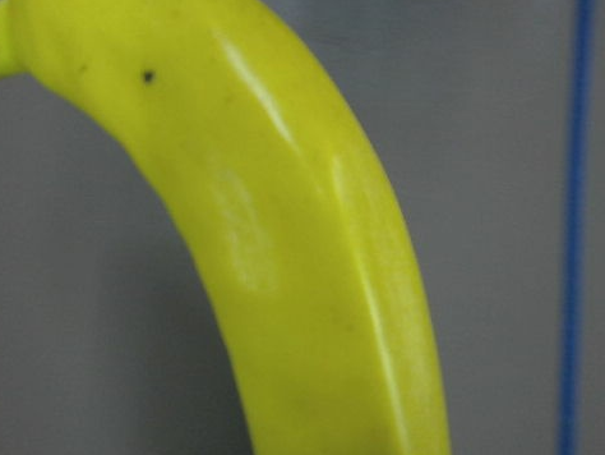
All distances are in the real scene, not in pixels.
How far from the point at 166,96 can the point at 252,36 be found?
19 millimetres

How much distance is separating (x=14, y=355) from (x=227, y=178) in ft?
0.971

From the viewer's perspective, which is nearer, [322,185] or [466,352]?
[322,185]

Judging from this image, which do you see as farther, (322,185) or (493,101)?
(493,101)

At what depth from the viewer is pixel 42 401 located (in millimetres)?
344

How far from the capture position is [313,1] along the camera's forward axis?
336mm

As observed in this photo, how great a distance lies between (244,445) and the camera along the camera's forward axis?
1.124ft

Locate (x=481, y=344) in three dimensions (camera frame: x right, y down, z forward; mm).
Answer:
(102, 66, 337)

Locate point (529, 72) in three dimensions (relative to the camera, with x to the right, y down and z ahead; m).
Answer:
(0.130, -0.089, 0.333)

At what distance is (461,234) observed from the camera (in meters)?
0.336

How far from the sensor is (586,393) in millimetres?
335

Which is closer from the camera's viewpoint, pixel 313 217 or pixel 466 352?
pixel 313 217

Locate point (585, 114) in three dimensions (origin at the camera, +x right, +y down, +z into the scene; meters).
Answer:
(0.162, -0.065, 0.333)

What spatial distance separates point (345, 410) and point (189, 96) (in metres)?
0.062

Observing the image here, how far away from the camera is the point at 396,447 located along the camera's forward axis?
10.4 centimetres

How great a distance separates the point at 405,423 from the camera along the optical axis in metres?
0.105

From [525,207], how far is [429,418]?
253 mm

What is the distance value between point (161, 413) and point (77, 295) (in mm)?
83

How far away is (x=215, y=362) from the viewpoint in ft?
1.120

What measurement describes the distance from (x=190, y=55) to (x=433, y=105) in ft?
0.831

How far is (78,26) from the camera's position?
112 mm
